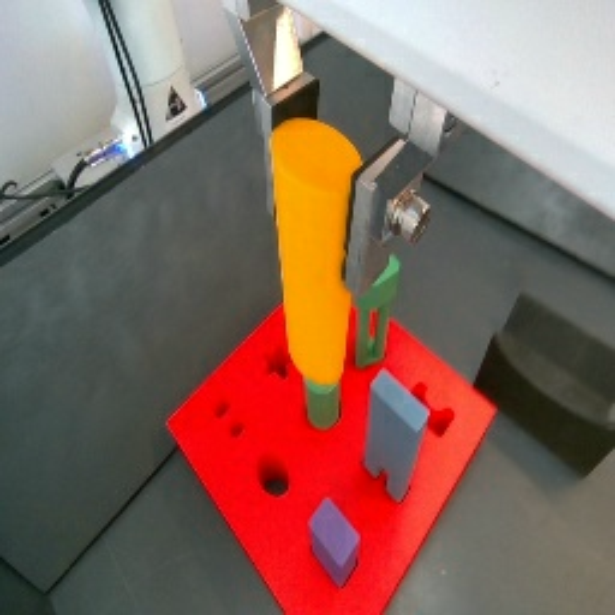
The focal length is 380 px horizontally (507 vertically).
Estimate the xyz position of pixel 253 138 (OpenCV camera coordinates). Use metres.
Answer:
(-0.058, -0.161, 0.469)

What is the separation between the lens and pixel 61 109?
0.773 m

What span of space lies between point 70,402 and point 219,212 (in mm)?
216

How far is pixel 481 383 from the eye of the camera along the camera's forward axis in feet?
1.349

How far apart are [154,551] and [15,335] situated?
20.1 centimetres

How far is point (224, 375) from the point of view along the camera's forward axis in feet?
1.312

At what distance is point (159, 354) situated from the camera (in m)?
0.406

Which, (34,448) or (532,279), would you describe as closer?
(34,448)

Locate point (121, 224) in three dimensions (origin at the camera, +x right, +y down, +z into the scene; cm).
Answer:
(-18.7, -6.7, 39.2)

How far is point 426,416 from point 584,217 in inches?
16.19

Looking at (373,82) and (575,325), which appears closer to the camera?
(575,325)

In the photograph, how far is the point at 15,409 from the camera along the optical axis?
13.40 inches

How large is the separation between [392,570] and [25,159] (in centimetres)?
87.7

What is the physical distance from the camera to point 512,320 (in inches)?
17.65

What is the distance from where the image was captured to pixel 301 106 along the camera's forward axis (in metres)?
0.142

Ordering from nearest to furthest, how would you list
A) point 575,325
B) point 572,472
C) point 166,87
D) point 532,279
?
point 572,472 < point 575,325 < point 532,279 < point 166,87

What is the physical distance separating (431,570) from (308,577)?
0.120m

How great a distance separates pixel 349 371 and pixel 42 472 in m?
0.304

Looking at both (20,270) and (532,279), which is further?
(532,279)

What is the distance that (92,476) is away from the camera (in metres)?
0.369

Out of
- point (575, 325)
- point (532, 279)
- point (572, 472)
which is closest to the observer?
point (572, 472)

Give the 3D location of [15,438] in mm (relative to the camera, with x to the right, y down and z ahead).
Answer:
(-260, 88, 340)

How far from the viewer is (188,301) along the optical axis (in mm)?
423
